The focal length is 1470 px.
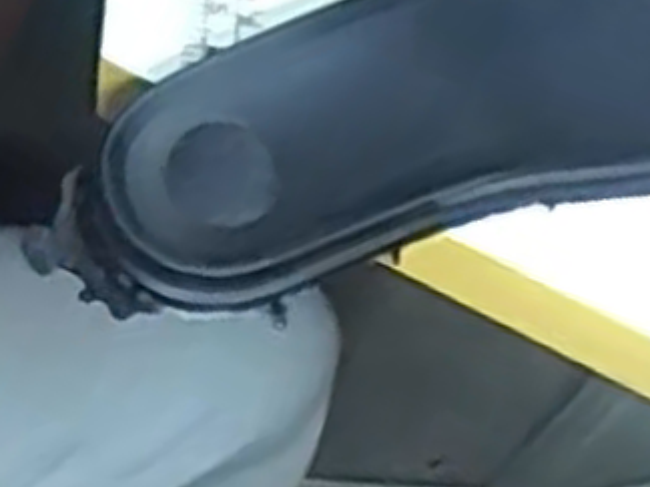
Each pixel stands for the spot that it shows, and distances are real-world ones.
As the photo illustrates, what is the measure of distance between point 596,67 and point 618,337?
0.282 ft

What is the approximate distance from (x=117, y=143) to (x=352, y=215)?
0.072 metres

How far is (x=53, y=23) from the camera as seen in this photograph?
1.097 m

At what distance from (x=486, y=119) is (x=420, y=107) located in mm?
20

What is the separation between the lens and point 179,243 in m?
0.419

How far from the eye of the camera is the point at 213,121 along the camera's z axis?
1.433 ft

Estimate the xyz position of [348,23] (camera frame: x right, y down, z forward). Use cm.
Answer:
(0.7, -6.9, 45.9)

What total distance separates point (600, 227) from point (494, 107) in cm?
14.5

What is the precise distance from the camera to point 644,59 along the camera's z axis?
47.3 cm

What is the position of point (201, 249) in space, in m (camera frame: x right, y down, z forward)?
(-0.035, 0.002, 0.418)

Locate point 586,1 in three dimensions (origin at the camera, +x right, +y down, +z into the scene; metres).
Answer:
(0.085, -0.079, 0.483)

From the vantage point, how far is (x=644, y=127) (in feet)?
1.493

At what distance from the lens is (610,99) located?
462 millimetres

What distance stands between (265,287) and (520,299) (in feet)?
0.275

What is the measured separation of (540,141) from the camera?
0.446 m

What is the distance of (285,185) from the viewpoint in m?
0.430

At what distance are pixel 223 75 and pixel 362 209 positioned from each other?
2.35 inches

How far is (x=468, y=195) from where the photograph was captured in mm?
435
